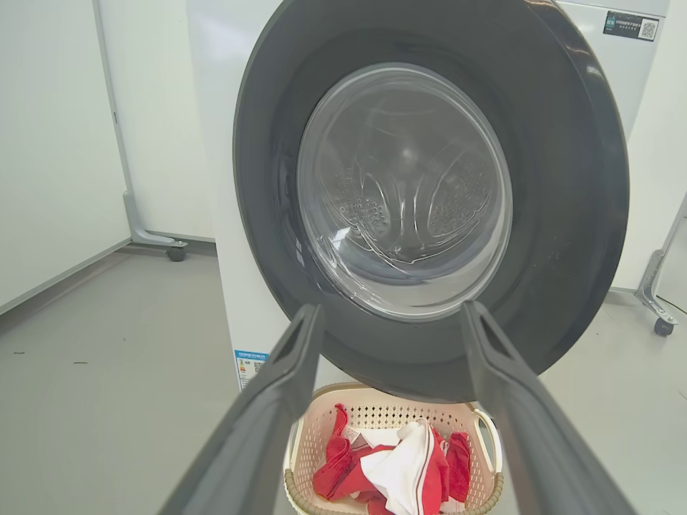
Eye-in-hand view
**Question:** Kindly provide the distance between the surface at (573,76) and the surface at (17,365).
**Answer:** about 37.4 in

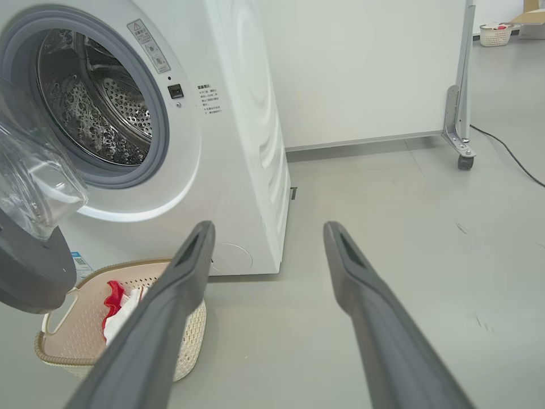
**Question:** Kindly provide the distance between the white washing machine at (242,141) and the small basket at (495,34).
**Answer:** about 109.0 in

